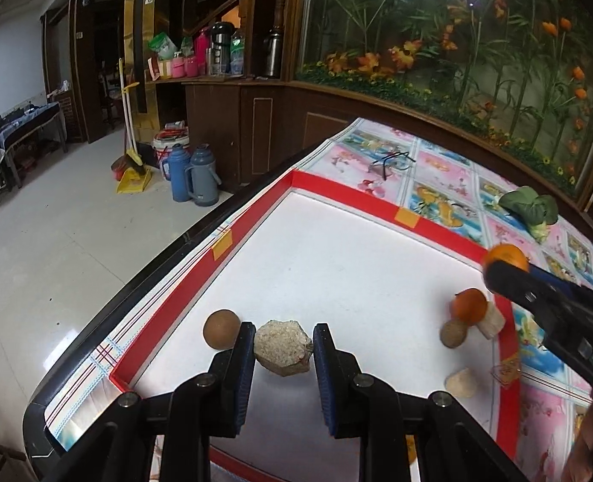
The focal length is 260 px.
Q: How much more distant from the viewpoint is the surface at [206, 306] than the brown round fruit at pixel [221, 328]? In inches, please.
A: 1.2 inches
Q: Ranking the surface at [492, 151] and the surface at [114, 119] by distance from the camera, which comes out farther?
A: the surface at [114, 119]
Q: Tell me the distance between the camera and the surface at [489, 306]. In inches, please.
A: 7.2 inches
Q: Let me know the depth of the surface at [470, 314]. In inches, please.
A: 7.0 inches
